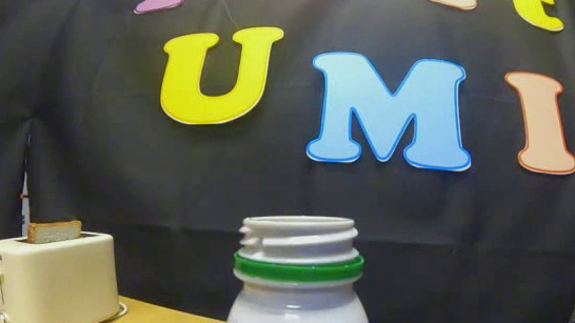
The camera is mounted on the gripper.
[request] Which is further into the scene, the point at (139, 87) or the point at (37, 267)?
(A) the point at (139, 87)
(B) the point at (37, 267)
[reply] (A)
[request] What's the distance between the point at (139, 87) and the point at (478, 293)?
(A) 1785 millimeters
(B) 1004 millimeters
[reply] (B)
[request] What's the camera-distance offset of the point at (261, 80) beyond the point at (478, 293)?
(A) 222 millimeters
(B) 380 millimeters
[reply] (A)
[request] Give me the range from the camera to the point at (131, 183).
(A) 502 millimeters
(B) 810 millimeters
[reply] (B)
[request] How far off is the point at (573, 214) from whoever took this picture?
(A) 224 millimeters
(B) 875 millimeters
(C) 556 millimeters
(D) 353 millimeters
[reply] (C)
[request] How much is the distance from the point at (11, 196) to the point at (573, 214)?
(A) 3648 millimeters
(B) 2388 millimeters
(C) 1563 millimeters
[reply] (C)
